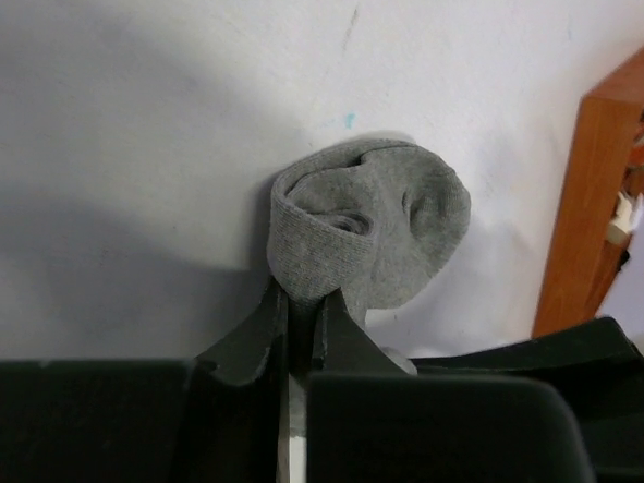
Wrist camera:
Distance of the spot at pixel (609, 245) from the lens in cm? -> 51 centimetres.
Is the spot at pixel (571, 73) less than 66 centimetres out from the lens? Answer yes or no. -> Yes.
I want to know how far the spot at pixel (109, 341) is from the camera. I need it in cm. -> 12 centimetres.
